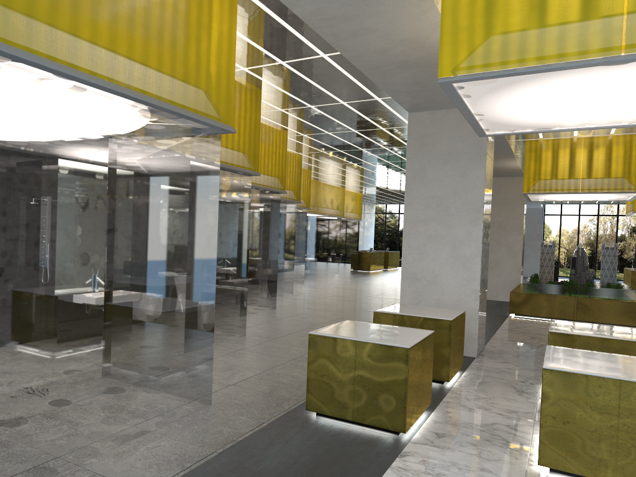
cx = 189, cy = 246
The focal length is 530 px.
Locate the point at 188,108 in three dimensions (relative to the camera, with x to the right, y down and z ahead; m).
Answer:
(0.00, -1.71, 6.56)

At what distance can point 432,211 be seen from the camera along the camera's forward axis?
38.8ft

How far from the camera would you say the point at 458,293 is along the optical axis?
11534mm

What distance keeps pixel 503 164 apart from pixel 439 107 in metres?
10.0

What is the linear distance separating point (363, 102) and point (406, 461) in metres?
9.92

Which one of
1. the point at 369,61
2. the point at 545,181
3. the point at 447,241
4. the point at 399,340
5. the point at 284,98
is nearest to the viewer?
the point at 399,340

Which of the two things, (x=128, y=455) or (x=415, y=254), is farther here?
(x=415, y=254)

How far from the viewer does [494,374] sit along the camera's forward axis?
9881 millimetres

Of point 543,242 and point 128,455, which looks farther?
point 543,242

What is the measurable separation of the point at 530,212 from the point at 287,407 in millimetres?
42370

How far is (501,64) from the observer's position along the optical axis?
531cm

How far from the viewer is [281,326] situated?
564 inches

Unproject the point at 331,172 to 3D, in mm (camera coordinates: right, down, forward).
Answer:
(7547, -3900, 28088)

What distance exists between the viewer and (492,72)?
5.37 m

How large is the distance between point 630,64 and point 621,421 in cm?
344

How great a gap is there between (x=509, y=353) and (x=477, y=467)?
7.31 m

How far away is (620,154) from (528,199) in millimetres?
3406

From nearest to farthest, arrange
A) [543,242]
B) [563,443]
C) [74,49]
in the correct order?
[74,49] → [563,443] → [543,242]

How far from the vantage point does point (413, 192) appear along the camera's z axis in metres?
12.1

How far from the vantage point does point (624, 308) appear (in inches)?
641

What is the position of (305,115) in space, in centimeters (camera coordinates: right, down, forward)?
(335, -373, 1514)

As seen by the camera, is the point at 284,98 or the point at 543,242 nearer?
the point at 284,98

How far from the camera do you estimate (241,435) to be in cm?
642
